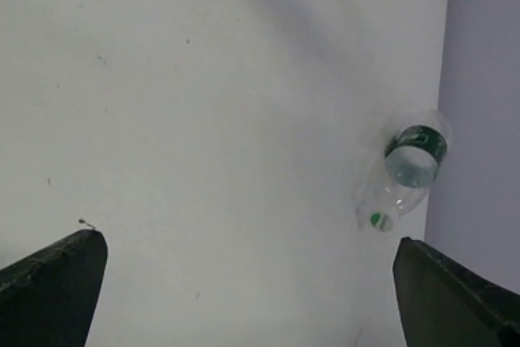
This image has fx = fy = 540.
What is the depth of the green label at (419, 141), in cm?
67.2
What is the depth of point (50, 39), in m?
0.279
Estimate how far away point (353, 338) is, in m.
0.635
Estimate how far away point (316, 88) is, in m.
0.527
